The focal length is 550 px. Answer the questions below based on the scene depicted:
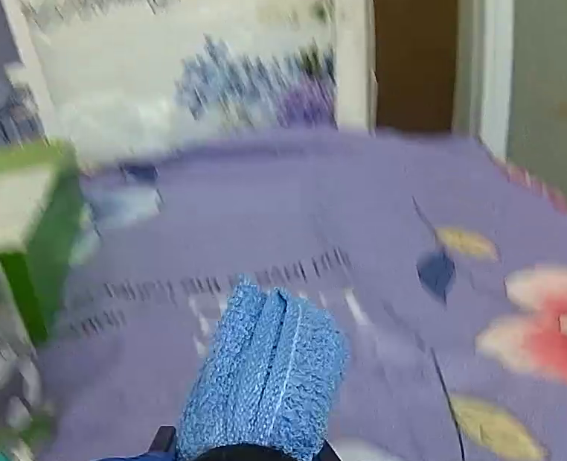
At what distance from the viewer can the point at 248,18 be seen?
1.737 ft

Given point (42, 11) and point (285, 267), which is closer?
point (285, 267)

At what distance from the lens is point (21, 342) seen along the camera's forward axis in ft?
0.760

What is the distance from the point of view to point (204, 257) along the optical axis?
1.286ft

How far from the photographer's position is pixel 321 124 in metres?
0.584

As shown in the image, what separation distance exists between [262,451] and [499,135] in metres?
0.603

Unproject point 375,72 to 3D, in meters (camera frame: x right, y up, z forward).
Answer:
(0.101, 0.174, 0.587)

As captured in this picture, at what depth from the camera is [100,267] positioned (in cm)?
38.7

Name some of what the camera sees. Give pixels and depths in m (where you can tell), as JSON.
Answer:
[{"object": "cloth-covered table", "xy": [394, 268], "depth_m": 0.372}, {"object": "blue rolled cloth", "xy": [268, 365]}]

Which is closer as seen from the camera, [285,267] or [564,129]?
[285,267]

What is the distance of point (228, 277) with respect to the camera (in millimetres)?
368

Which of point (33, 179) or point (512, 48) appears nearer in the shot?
point (33, 179)

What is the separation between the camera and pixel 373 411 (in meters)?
0.254

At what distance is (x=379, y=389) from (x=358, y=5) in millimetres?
428

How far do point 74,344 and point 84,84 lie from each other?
0.313 meters

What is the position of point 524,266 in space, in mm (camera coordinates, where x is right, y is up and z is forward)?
(172, -22, 369)

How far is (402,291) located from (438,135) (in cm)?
33.2

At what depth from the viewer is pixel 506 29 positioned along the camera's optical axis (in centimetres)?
57.5
